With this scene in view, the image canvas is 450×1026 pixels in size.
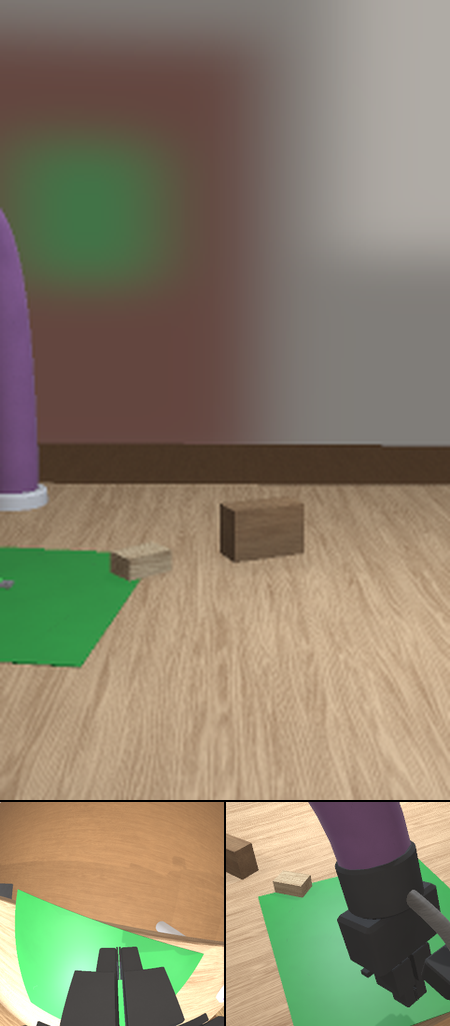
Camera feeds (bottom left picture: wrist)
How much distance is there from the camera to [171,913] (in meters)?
0.755

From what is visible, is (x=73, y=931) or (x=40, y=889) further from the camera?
(x=40, y=889)

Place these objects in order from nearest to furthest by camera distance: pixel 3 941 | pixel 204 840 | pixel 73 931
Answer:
pixel 73 931 → pixel 3 941 → pixel 204 840

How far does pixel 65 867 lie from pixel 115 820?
0.581 metres

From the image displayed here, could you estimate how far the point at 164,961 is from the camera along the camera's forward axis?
0.121 metres

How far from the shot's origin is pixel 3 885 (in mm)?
736

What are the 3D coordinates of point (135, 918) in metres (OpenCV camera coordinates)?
(0.175, 0.033, 0.791)

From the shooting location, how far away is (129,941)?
0.398 feet

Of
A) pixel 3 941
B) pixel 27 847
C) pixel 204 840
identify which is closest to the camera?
pixel 3 941

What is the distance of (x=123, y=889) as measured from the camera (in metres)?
0.767

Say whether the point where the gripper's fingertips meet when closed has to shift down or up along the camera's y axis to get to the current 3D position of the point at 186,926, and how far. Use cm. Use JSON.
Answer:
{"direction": "down", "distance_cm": 7.0}

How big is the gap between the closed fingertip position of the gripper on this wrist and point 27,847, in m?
1.419

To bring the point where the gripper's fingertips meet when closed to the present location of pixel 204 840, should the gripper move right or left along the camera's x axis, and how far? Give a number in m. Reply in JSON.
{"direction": "right", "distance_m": 0.879}

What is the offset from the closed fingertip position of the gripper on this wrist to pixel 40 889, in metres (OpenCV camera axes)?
(-0.677, -0.263, 0.751)

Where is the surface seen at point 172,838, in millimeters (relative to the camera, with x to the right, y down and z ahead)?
(490, -637, 651)

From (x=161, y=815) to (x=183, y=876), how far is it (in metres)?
0.611

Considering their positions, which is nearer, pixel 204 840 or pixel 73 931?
pixel 73 931

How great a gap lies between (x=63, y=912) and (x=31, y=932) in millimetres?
75

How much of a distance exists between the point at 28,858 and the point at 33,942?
1184mm

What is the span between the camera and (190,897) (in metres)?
0.715

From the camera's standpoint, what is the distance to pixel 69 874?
789 millimetres

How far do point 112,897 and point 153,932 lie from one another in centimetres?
66.5

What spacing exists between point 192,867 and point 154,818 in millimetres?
542

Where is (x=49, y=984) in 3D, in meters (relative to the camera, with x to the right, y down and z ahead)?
(-0.120, 0.131, 0.152)

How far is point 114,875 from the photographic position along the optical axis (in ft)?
2.486

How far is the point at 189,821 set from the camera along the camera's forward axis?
1.901ft
